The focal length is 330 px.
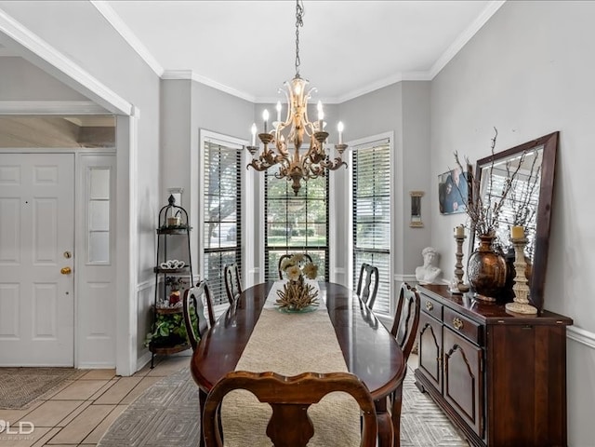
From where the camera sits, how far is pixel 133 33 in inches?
120

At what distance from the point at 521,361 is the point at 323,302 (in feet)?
4.17

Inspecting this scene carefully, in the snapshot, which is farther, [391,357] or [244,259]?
[244,259]

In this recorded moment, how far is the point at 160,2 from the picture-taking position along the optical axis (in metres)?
2.63

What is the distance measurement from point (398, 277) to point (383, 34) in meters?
2.54

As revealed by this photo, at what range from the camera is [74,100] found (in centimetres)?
325

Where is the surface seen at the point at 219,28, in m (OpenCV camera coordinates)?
(-0.70, -1.74, 3.00)

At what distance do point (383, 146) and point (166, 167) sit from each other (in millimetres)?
2588

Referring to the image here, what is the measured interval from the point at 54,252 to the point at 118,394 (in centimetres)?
156

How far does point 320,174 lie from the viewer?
2580mm

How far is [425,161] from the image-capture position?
3877mm

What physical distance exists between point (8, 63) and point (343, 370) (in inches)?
162

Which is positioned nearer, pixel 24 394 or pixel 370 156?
pixel 24 394

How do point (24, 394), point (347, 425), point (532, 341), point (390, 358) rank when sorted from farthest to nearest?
1. point (24, 394)
2. point (532, 341)
3. point (390, 358)
4. point (347, 425)

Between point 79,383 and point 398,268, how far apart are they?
11.1ft

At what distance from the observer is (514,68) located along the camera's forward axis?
7.91ft

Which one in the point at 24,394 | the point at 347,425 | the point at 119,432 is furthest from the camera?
the point at 24,394

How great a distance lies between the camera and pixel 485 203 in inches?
104

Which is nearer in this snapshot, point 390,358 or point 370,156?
point 390,358

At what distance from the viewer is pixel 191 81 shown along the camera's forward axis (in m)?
3.85

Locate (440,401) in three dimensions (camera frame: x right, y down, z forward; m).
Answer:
(1.03, 1.28, 2.41)

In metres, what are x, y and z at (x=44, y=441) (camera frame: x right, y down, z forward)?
(-1.67, 1.44, 2.21)

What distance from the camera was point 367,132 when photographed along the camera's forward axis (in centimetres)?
423
